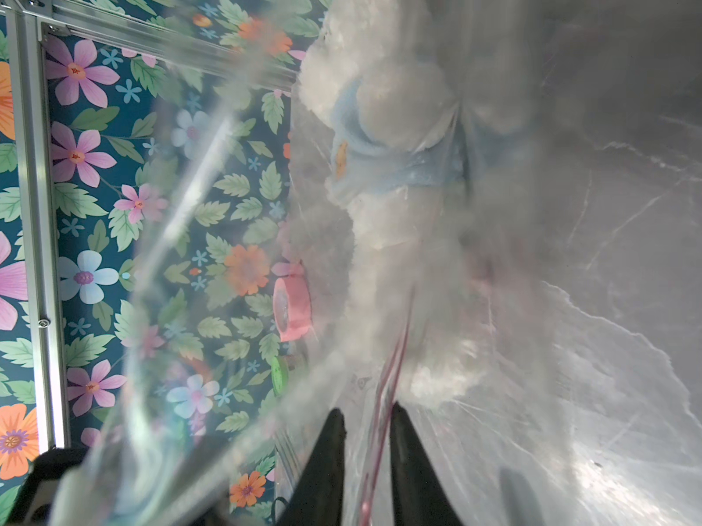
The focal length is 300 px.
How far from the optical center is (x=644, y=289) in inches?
6.05

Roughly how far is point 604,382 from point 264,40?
1.976ft

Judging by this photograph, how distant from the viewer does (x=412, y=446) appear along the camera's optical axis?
0.076m

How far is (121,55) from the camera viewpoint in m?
0.499

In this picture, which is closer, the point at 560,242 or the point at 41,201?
the point at 560,242

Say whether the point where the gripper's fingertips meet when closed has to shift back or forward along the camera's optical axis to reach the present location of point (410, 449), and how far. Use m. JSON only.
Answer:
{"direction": "back", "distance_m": 0.021}

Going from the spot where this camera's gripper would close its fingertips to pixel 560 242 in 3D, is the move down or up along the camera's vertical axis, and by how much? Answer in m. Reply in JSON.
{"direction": "up", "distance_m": 0.061}

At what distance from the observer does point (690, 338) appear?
0.140 metres

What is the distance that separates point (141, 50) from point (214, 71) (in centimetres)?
11.2

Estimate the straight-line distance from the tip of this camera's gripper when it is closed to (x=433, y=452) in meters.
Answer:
0.244

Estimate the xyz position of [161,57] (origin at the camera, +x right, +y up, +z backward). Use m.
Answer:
(-0.331, 0.335, -0.515)

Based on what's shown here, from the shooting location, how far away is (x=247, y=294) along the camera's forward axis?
25.03 inches

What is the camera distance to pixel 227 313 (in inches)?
24.90

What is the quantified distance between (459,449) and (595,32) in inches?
11.94

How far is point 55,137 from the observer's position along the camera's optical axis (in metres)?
0.477

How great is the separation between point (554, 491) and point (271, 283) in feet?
1.702

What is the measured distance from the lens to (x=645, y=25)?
0.148 m

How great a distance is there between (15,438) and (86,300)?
23.0 cm

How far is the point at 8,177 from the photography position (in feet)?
1.501

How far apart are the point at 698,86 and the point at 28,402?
85.2cm

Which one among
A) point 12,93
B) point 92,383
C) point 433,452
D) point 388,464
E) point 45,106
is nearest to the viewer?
point 433,452

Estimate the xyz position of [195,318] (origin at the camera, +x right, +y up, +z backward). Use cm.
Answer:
(-32.1, -10.7, -62.2)

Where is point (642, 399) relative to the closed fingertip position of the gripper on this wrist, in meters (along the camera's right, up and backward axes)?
(0.154, -0.021, -0.061)

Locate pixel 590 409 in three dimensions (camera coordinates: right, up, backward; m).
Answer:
(0.146, -0.083, -0.177)

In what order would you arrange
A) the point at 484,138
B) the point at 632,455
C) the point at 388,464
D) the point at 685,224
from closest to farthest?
the point at 685,224 < the point at 632,455 < the point at 484,138 < the point at 388,464

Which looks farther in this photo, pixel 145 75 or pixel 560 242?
pixel 145 75

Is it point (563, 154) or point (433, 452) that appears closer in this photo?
point (563, 154)
